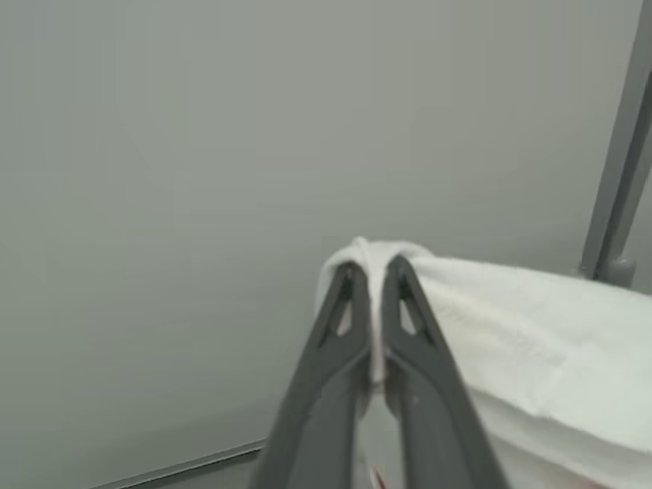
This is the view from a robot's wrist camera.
| distance from camera to the point at (x=483, y=157) (cm) | 42.5 |
| measured distance the point at (x=78, y=297) to the point at (x=160, y=239) (cm) | 8.3 |
| the point at (x=35, y=375)–the point at (x=590, y=99) distance (cm) | 54.2 |
| d(the point at (x=318, y=241), the point at (x=138, y=222)) (cm) | 14.3 |
| the point at (x=78, y=297) range from camera (cm) | 42.0 |
